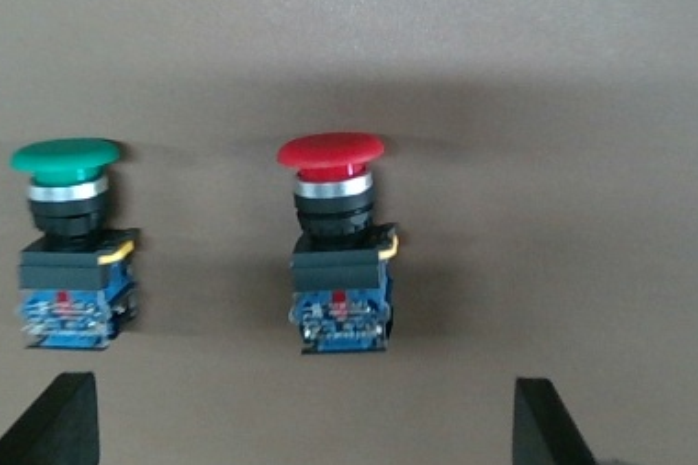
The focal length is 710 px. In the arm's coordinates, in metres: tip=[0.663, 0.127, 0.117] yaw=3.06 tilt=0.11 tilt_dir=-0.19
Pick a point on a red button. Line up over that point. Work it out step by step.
Red button: pixel (331, 157)
Going straight down, the gripper lands at: (354, 276)
Offset right in the picture ≈ -0.008 m
Offset up in the picture ≈ 0.044 m
Picture right, in the arm's axes = (cos(yaw), sin(yaw)) = (cos(3.06), sin(3.06)) = (-0.997, 0.082)
Picture up, in the arm's axes = (-sin(yaw), cos(yaw)) = (-0.082, -0.997)
Move = offset right × picture right + offset up × picture up = -0.008 × (-0.997, 0.082) + 0.044 × (-0.082, -0.997) = (0.004, -0.045) m
New position = tip + move = (0.663, 0.127) + (0.004, -0.045) = (0.667, 0.082) m
Distance to move = √(0.004² + (-0.045)²) = 0.045 m
Lined up before the move (within 0.02 m)? 0.045 ≥ 0.02, so no
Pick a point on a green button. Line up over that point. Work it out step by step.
Green button: pixel (74, 160)
Going straight down, the gripper lands at: (354, 276)
Offset right in the picture ≈ -0.103 m
Offset up in the picture ≈ 0.042 m
Picture right, in the arm's axes = (cos(yaw), sin(yaw)) = (cos(3.06), sin(3.06)) = (-0.997, 0.082)
Picture up, in the arm's axes = (-sin(yaw), cos(yaw)) = (-0.082, -0.997)
Move = offset right × picture right + offset up × picture up = -0.103 × (-0.997, 0.082) + 0.042 × (-0.082, -0.997) = (0.099, -0.050) m
New position = tip + move = (0.663, 0.127) + (0.099, -0.050) = (0.762, 0.077) m
Distance to move = √(0.099² + (-0.050)²) = 0.111 m
Lined up before the move (within 0.02 m)? 0.111 ≥ 0.02, so no
